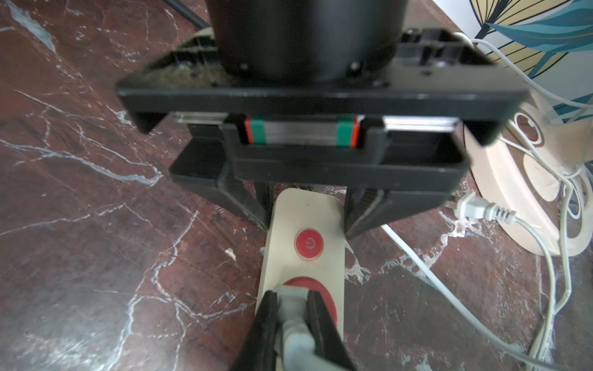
If the wrist camera rolled 180 degrees about its lens axis, on which side of the grey-white plug @ x=293, y=316 would the loose white plug @ x=472, y=206 appear, right or left? left
Would it be false to say the loose white plug @ x=472, y=206 is to the right of the red button @ x=309, y=243 from the camera's view? no
